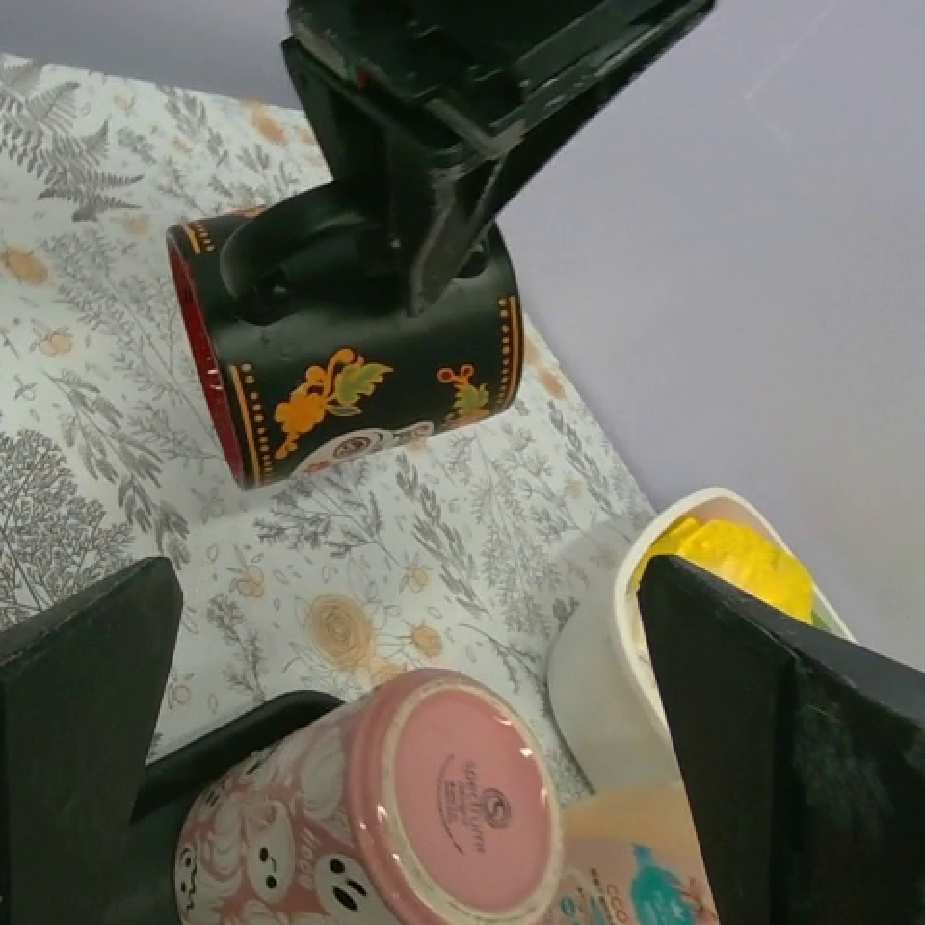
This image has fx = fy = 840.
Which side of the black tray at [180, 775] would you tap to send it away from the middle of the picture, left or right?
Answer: right
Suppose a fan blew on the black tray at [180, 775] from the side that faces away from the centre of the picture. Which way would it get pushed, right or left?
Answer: right
